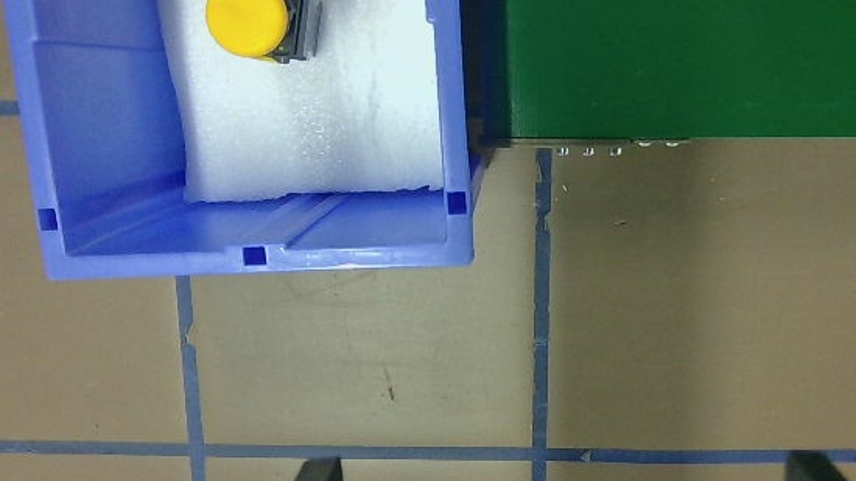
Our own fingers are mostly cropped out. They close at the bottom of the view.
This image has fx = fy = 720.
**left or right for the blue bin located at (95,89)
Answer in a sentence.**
From the hand's current position, the blue bin located at (95,89) is to the left.

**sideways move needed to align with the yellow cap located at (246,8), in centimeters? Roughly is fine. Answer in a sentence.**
The lateral shift required before the jaws line up with the yellow cap located at (246,8) is 13 centimeters to the left.

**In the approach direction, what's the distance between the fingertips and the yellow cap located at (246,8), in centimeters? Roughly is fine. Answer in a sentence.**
Counting only the direction the gripper points, the yellow cap located at (246,8) is ahead of the jaw tips by 20 centimeters.

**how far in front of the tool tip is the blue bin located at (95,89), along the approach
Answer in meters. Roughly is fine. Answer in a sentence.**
Projected onto the approach axis, the distance from the fingertips to the blue bin located at (95,89) comes to 0.21 meters.

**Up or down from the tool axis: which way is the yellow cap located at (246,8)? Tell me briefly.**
It's up.

